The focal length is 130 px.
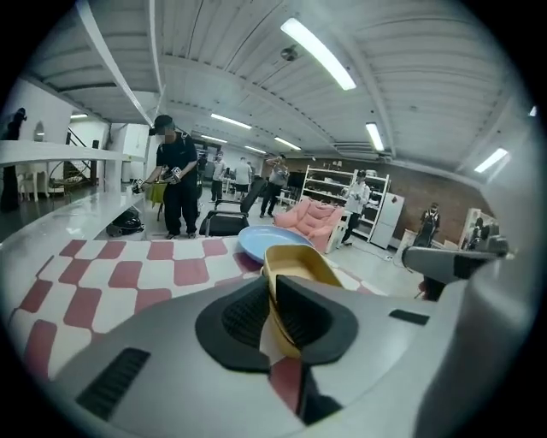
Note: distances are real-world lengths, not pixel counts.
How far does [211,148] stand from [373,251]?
21.955 feet

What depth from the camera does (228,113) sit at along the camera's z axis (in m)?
3.235

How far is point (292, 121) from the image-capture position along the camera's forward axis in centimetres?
319.7

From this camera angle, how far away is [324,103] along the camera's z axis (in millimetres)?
2086

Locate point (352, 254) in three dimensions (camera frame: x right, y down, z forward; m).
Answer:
(1.654, 0.821, 2.311)

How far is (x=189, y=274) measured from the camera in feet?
0.753

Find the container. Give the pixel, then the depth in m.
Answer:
(301, 260), 0.162 m

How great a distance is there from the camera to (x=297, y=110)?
2640 mm

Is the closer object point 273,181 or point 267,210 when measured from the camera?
point 273,181

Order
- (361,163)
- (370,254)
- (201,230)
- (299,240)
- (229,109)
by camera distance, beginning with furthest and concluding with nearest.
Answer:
(361,163), (229,109), (370,254), (201,230), (299,240)

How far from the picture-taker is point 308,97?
203.0cm

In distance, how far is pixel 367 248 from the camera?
2749 mm

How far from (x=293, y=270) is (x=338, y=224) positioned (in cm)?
220.9

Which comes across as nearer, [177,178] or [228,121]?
[177,178]

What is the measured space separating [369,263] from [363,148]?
3430 millimetres

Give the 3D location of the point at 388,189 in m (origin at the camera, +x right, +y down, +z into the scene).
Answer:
(3.550, -0.754, 3.079)

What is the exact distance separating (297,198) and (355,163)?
2.555 metres

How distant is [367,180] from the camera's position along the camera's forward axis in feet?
11.331
